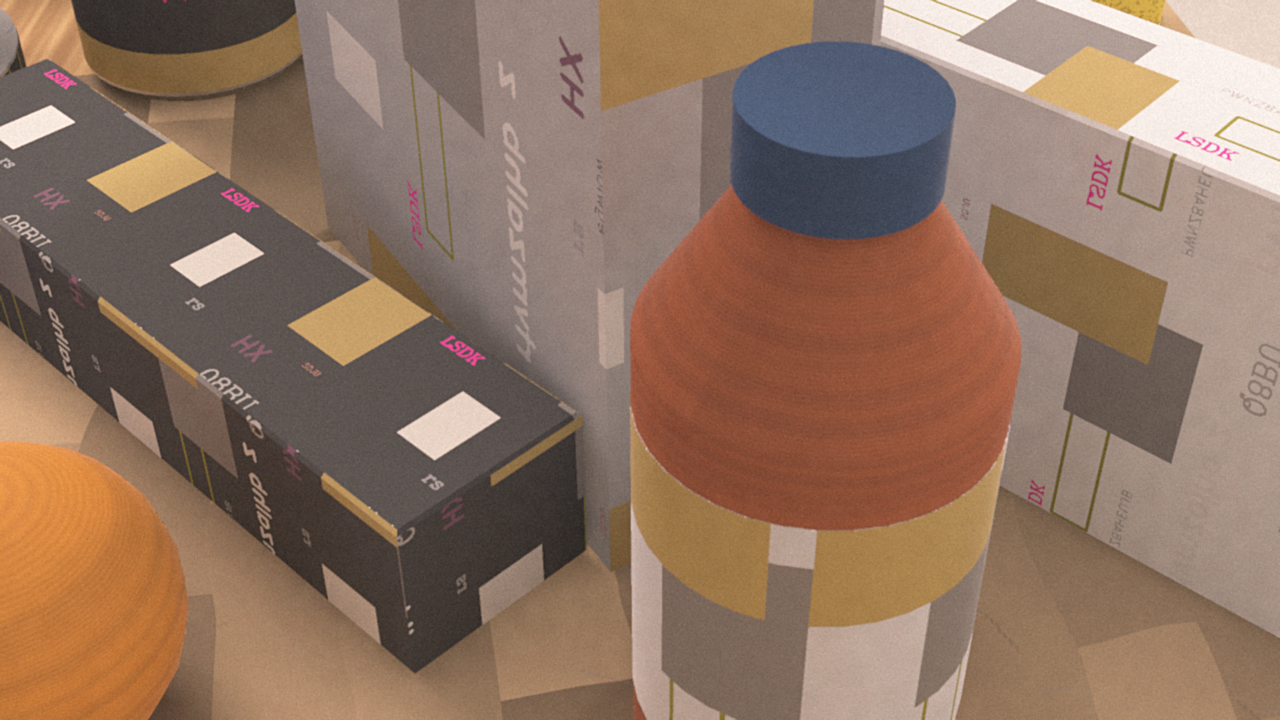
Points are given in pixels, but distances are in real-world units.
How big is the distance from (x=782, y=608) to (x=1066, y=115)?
109 millimetres

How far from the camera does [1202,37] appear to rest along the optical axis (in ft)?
7.635

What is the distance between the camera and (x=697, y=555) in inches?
10.06

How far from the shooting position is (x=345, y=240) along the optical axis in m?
0.425

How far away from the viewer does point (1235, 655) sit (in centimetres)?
32.6

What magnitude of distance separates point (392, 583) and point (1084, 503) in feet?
0.461

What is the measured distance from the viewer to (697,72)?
280 millimetres

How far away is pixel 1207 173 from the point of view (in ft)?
0.948

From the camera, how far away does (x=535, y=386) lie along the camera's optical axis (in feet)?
1.078

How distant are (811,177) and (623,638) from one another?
135mm

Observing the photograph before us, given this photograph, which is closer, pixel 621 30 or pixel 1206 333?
pixel 621 30

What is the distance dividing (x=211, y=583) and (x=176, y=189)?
93 millimetres

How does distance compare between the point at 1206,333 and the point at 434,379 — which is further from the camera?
the point at 434,379

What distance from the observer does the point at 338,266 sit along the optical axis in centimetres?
35.9

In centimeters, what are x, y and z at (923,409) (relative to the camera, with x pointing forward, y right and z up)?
(23.5, 3.9, -0.7)

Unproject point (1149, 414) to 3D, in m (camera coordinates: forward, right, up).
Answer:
(0.323, 0.096, -0.010)

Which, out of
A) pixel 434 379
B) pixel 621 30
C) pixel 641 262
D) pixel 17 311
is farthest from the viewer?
pixel 17 311

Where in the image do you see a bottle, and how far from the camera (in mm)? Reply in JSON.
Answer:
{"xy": [818, 411], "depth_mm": 233}
